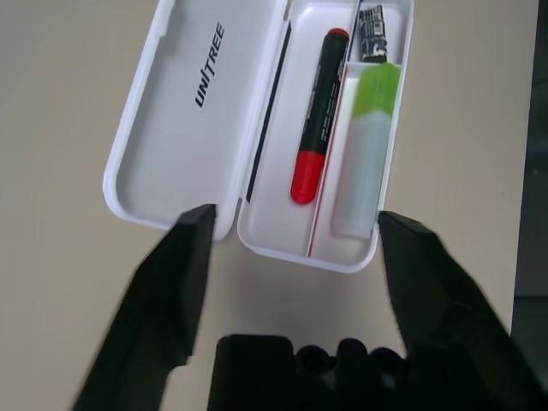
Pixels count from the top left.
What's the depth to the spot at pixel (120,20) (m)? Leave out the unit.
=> 0.303
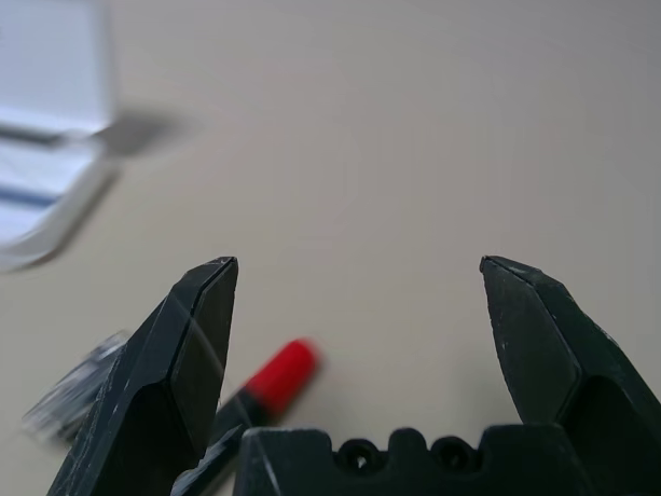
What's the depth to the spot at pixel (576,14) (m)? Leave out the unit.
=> 0.574
